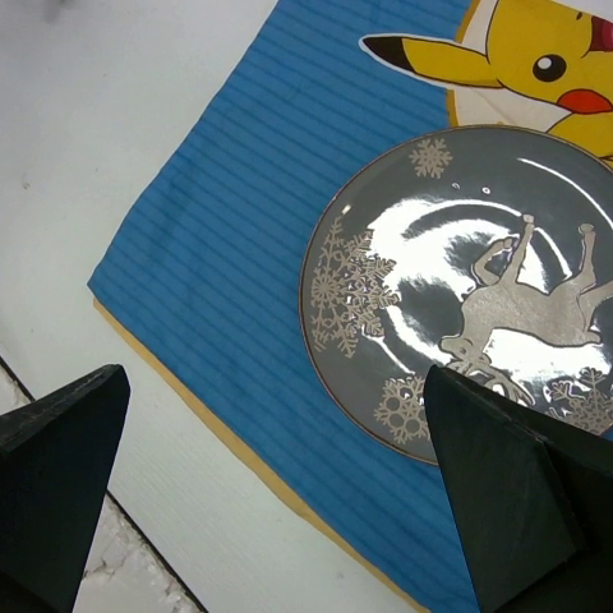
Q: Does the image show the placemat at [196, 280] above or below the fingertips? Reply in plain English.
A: The placemat at [196, 280] appears above the fingertips in the image.
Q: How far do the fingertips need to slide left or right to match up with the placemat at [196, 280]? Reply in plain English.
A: 2.4 inches left to line up with the placemat.
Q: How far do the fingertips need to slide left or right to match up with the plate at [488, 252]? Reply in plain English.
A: 5.3 inches right to line up with the plate.
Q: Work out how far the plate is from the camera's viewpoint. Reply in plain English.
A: The depth is 12.4 inches.
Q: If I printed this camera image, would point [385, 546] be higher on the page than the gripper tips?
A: No.
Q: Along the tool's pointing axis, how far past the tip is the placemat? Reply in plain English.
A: The placemat is 7.5 inches ahead.
